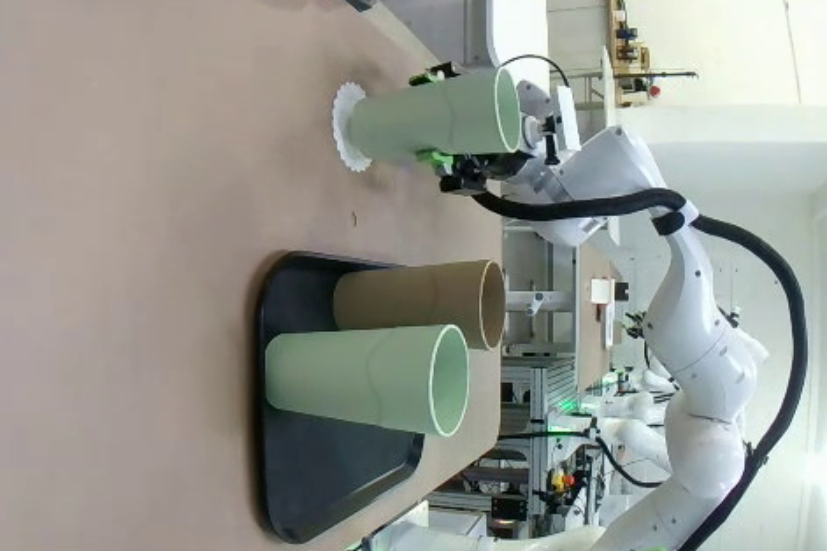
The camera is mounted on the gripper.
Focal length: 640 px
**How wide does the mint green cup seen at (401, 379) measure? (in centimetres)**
6.7

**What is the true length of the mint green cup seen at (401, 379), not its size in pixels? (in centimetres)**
16.2

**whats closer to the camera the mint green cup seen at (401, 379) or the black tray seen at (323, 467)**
mint green cup

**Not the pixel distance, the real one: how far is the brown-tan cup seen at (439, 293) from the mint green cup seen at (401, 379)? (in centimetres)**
14.8

